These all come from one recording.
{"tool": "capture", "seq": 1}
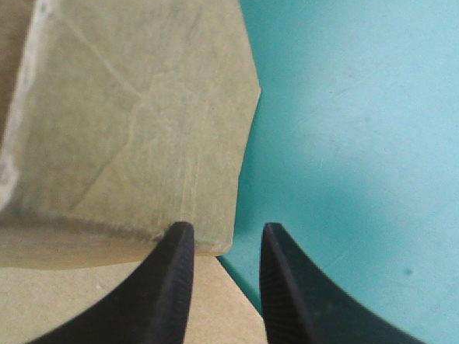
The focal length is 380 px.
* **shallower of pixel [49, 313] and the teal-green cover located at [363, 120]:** the teal-green cover located at [363, 120]
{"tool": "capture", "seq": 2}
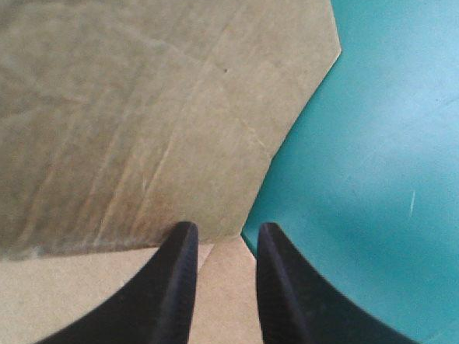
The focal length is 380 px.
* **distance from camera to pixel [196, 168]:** 0.126 m
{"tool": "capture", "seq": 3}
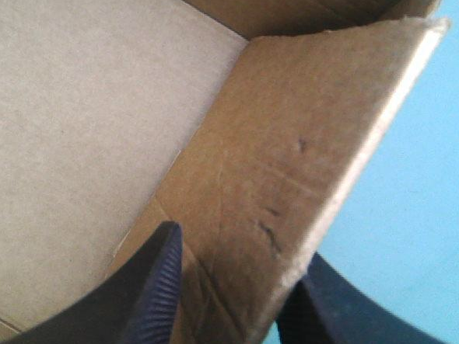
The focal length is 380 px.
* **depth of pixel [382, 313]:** 0.075 m
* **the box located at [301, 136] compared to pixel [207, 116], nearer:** the box located at [301, 136]
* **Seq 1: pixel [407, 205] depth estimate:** 0.223 m
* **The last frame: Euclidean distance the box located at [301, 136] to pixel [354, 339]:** 0.055 m
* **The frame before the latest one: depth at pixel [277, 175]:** 0.189 m
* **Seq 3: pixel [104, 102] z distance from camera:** 0.184 m
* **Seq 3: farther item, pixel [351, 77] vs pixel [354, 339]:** pixel [351, 77]
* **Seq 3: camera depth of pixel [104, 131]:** 0.185 m
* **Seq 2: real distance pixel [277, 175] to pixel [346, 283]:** 0.057 m
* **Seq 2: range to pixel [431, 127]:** 0.160 m
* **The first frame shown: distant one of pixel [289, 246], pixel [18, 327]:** pixel [18, 327]
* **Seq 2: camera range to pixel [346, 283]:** 0.177 m
